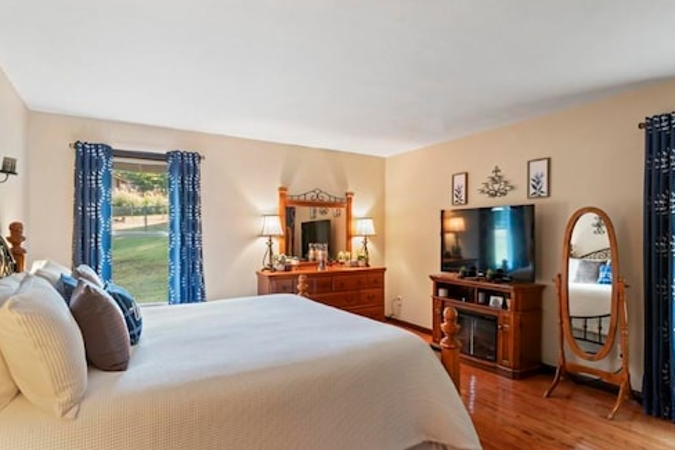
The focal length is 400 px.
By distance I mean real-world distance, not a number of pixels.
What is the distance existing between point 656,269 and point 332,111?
2.86m

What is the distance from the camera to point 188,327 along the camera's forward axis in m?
2.49

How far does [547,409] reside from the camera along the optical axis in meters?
2.85

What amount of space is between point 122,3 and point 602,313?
3.75 meters

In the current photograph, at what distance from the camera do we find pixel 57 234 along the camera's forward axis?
3986mm

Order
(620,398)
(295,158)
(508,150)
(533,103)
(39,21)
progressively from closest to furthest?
(39,21), (620,398), (533,103), (508,150), (295,158)

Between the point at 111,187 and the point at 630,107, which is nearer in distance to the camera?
the point at 630,107

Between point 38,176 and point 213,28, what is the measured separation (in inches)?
108

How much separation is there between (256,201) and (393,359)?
326 cm

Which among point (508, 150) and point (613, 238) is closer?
point (613, 238)

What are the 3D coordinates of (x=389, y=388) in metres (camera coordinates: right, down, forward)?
(0.26, 0.81, 1.95)

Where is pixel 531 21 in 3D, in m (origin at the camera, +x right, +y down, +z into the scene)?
(1.02, -1.06, 2.07)

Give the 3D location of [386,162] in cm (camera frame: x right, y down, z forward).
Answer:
(72, -89, 579)

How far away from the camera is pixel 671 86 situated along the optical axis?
2815 millimetres

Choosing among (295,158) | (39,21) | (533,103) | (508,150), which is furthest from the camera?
(295,158)

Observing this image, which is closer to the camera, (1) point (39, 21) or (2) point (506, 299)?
(1) point (39, 21)

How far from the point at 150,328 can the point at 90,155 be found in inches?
92.6

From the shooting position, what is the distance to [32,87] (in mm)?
3316

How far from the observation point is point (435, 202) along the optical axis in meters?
4.94

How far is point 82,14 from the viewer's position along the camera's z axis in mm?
2179

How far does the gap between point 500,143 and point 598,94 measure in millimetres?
1081

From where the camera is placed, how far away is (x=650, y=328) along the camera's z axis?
2.77m

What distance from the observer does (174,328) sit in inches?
97.1
